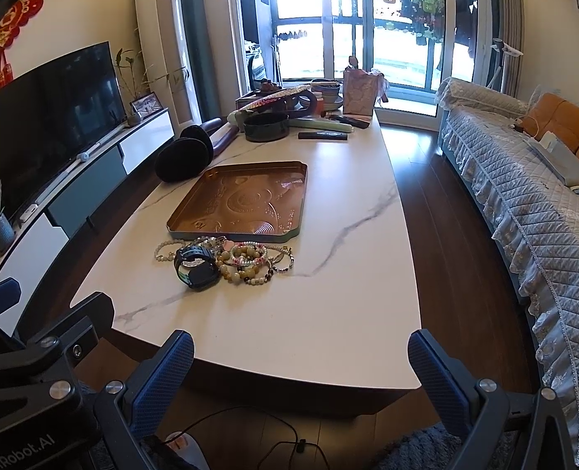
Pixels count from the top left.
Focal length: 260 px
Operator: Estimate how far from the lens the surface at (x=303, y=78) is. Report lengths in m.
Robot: 3.218 m.
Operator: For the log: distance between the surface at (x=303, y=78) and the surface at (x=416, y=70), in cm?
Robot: 158.8 cm.
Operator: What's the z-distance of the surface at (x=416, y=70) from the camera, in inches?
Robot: 95.5 in.
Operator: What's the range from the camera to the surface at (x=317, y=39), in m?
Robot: 2.762 m.
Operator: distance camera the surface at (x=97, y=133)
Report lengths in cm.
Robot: 115.2 cm.
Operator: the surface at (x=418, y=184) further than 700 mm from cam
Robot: Yes.
